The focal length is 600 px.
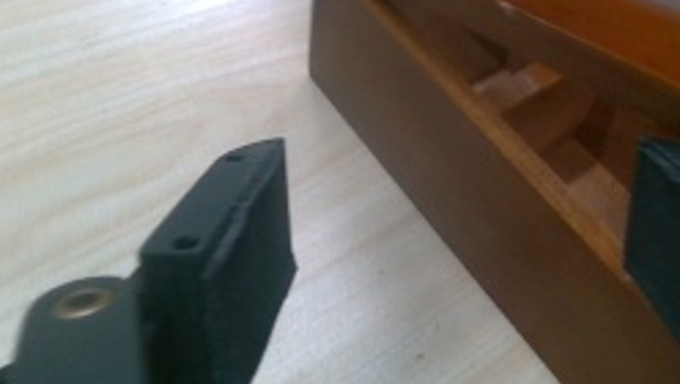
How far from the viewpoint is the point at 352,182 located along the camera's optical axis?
0.608ft

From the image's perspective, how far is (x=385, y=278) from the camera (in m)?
0.17

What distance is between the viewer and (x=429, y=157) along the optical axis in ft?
0.53

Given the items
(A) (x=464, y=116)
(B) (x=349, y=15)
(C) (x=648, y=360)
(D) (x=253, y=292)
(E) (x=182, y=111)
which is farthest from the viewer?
(E) (x=182, y=111)

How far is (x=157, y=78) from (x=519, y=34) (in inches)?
5.08

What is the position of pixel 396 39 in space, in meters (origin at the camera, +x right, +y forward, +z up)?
(0.015, 0.151, 0.040)

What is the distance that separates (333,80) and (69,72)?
8.4 cm

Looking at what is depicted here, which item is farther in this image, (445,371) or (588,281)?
(445,371)

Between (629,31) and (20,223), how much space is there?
0.16 meters

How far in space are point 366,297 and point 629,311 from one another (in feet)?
0.24

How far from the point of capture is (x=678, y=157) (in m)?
0.08

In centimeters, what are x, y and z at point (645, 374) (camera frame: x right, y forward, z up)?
(6.7, 12.7, -4.0)

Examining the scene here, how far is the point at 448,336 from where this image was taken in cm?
16.3

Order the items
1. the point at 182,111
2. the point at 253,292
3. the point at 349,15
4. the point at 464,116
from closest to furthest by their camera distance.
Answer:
the point at 253,292, the point at 464,116, the point at 349,15, the point at 182,111

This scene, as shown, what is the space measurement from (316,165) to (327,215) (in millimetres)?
18

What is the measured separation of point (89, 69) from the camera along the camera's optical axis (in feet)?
0.65

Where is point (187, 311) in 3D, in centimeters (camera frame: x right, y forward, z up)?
(-1.6, 6.7, -1.3)

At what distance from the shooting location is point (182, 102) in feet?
0.64

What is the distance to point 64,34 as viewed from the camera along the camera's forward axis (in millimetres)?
205

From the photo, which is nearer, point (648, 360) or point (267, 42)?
point (648, 360)

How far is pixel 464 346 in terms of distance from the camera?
0.16 meters

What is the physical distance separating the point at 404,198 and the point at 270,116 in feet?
0.17

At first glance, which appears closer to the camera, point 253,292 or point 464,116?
point 253,292
